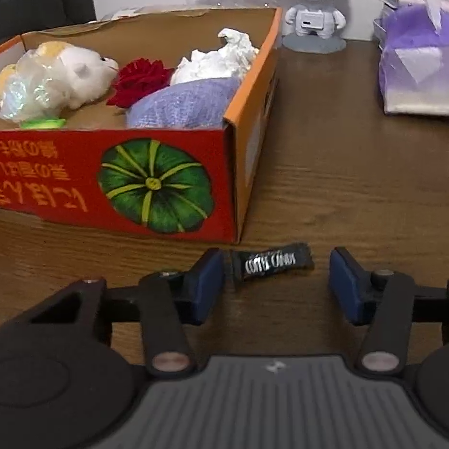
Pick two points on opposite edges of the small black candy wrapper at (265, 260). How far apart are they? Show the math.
True size ~ 4.0 cm
Opposite edges: (232, 267), (310, 252)
Size in the image = sqrt((310 - 232)**2 + (267 - 252)**2) = 79 px
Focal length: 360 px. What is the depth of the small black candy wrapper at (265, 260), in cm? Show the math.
Depth = focal length * true size / size in the image = 360 * 4.0 / 79 = 18.2 cm
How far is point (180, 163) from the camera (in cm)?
14.8
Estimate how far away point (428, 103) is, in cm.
27.3
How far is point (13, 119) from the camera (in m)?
0.243
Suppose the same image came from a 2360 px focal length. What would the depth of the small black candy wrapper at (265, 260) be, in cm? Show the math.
Depth = focal length * true size / size in the image = 2360 * 4.0 / 79 = 119.5 cm
